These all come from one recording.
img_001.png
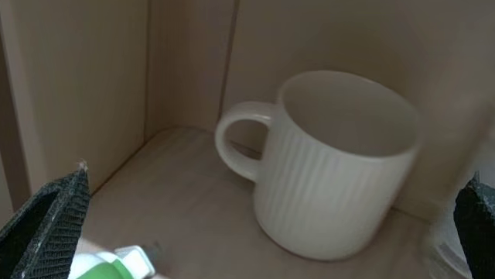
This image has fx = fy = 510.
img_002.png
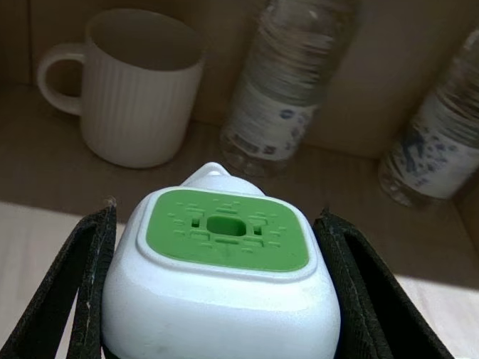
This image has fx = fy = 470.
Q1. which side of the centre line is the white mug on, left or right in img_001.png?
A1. right

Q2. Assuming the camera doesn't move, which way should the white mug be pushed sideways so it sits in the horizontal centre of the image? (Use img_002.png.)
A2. right

